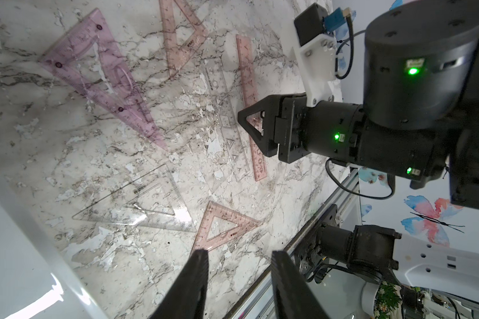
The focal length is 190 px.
Give me the fingertip distance to the purple set square @ x=100, y=74.
(A) 27.2cm
(B) 18.5cm
-> (B)
Give me the fingertip distance to the small pink set square @ x=224, y=227.
(A) 18.2cm
(B) 12.0cm
(C) 27.5cm
-> (A)
